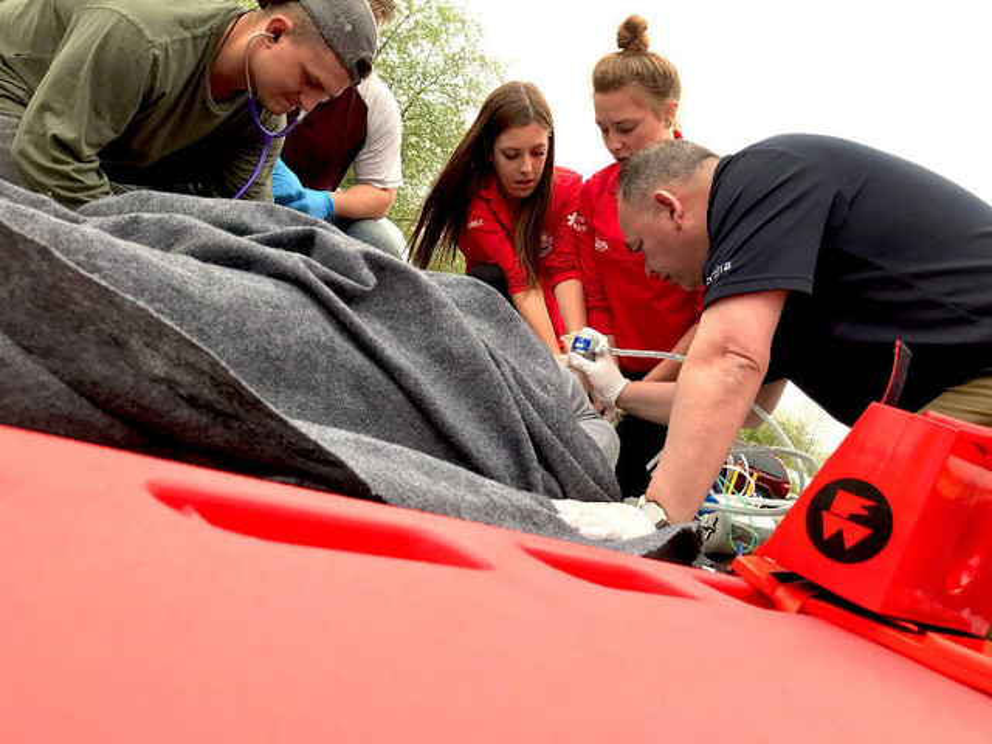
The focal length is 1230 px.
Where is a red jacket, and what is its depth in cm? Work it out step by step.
Location: (626, 281)
Endpoints: (583, 183), (656, 363)
Span in the image = √((656 − 583)² + (363 − 183)²) = 194 px
Real span ≈ 44.3 cm
Distance = focal length × real span ÷ span in the image = 1230 × 44.3 ÷ 194 = 280.9 cm
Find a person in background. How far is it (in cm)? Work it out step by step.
Location: (603, 244)
Endpoints: (631, 16), (636, 495)
Span in the image = √((636 − 631)² + (495 − 16)²) = 479 px
Real span ≈ 107.4 cm
Distance = focal length × real span ÷ span in the image = 1230 × 107.4 ÷ 479 = 275.8 cm
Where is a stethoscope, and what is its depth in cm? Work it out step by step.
Location: (259, 123)
Endpoints: (247, 191), (262, 31)
Span in the image = √((262 − 247)² + (191 − 31)²) = 161 px
Real span ≈ 31.0 cm
Distance = focal length × real span ÷ span in the image = 1230 × 31.0 ÷ 161 = 236.8 cm
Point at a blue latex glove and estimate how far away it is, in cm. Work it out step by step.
Location: (299, 194)
Endpoints: (273, 175), (332, 216)
Span in the image = √((332 − 273)² + (216 − 175)²) = 72 px
Real span ≈ 15.4 cm
Distance = focal length × real span ÷ span in the image = 1230 × 15.4 ÷ 72 = 263.1 cm
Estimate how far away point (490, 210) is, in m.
2.950
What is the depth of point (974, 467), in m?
1.457
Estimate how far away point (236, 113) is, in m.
2.324
